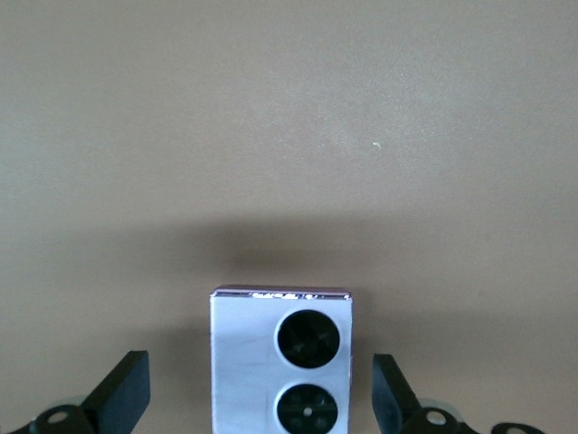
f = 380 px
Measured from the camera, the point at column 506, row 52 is 8 in away.
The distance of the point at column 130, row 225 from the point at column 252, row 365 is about 4 in.
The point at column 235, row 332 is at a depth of 8 in.
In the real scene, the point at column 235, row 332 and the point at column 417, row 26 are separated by 7 in, point to point.
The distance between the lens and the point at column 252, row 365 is 8 in.
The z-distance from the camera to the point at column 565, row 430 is 8 in.
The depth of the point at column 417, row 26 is 8 in.
